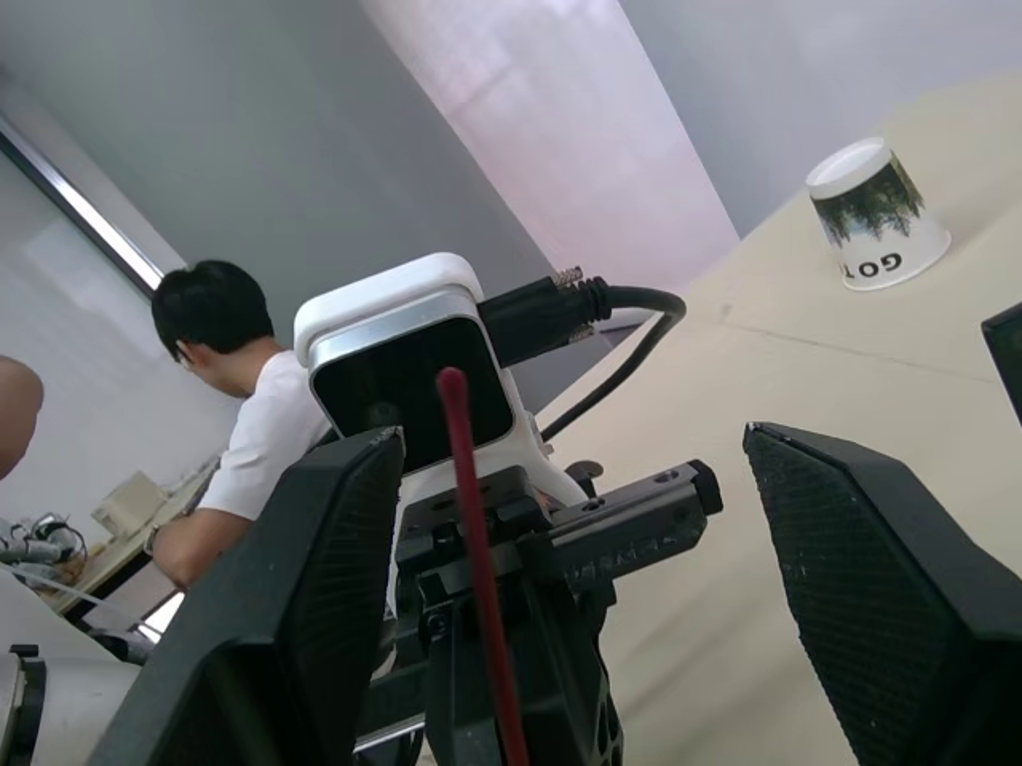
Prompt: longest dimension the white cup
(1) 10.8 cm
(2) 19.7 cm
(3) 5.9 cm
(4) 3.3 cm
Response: (1) 10.8 cm

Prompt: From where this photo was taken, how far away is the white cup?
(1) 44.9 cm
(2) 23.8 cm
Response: (1) 44.9 cm

